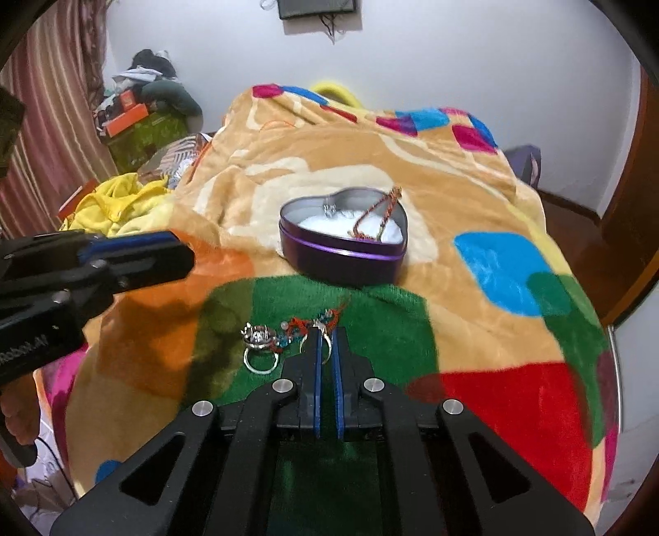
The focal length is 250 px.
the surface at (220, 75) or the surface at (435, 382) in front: surface at (435, 382)
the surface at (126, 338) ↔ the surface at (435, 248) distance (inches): 9.5
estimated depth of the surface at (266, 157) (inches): 12.9
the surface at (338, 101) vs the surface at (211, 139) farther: surface at (338, 101)
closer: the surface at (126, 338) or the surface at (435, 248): surface at (126, 338)
